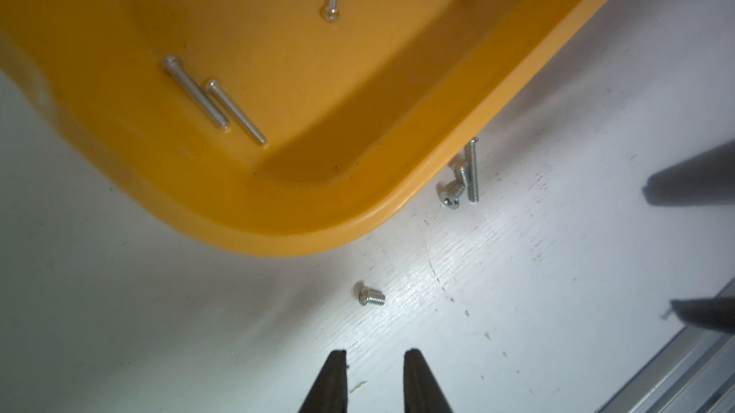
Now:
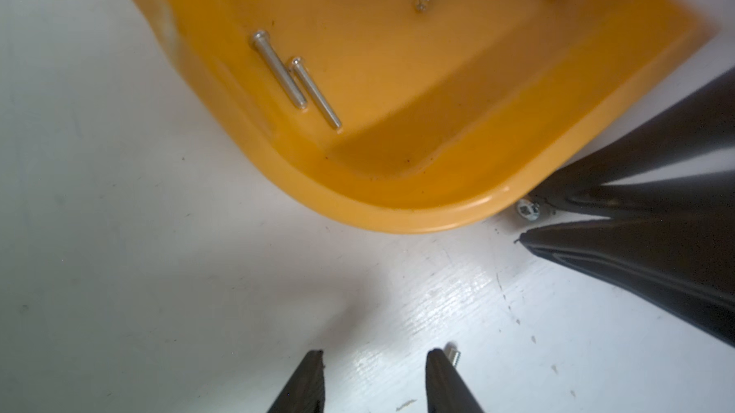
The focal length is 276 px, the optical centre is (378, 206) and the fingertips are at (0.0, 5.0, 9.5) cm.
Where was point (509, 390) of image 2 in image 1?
[449, 359]
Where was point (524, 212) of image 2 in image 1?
[448, 203]
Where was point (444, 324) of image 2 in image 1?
[386, 311]
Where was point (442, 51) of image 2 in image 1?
[358, 57]
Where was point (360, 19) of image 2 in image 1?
[273, 34]
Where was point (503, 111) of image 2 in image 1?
[421, 111]
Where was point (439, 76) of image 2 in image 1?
[358, 81]
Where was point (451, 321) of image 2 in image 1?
[392, 308]
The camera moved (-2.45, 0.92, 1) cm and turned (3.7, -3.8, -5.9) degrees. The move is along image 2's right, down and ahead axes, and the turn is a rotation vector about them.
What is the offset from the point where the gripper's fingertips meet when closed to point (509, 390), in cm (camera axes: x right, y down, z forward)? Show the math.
Match in image 1: (449, 359)
Lens distortion: small
With the camera's turn undone = (449, 359) rotated by (-3.7, 3.8, 5.9) degrees = (454, 394)
Shift in x = 454 - 509 = -55 px
Pixels from centre = 454 - 378 = 76 px
Depth = (focal length * move right - pixels from centre * move ahead) / shift = (276 * (-2.45) - 76 * 1) / (-55) = (-676.2 - 76) / (-55) = -752.2 / (-55) = 13.7 cm
Right of the camera ~ 6.5 cm
Down from the camera ~ 8.6 cm
Offset = (right, down, depth) - fingertips = (6.5, 8.6, 13.7) - (0.0, 5.0, 9.5) = (6.5, 3.6, 4.2) cm
If I closed now, would that point be between the fingertips? no
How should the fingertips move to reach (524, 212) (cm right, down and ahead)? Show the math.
Match in image 1: (448, 203)
Lens distortion: small
With the camera's turn undone = (448, 203) rotated by (-3.7, 3.8, 5.9) degrees = (467, 229)
Shift in x = 467 - 524 = -57 px
Pixels from centre = 467 - 378 = 89 px
Depth = (focal length * move right - pixels from centre * move ahead) / shift = (276 * (-2.45) - 89 * 1) / (-57) = (-676.2 - 89) / (-57) = -765.2 / (-57) = 13.4 cm
Right of the camera = (x - centre x) * depth / focal length = (524 - 378) * 13.4 / 276 = 7.1 cm
Down from the camera = (y - centre y) * depth / focal length = (212 - 206) * 13.4 / 276 = 0.3 cm
Offset = (right, down, depth) - fingertips = (7.1, 0.3, 13.4) - (0.0, 5.0, 9.5) = (7.1, -4.7, 3.9) cm
If I closed now, would that point be between the fingertips? no
